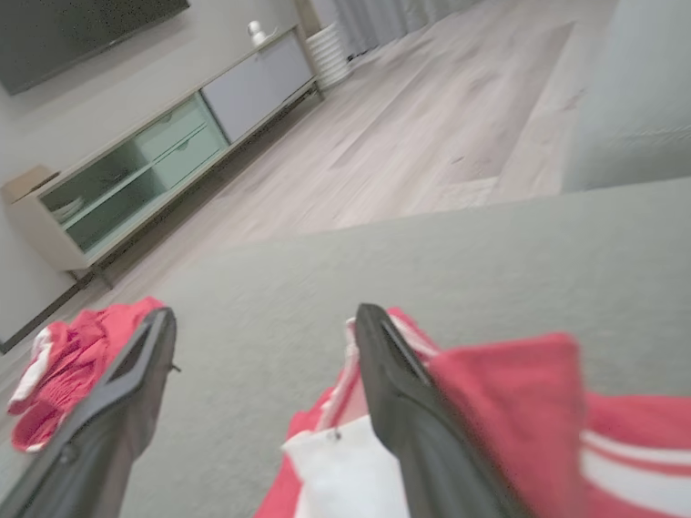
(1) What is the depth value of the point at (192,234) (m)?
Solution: Around 1.94 m
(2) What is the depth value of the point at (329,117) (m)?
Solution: Around 2.57 m
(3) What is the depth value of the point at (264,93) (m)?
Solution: Around 2.58 m
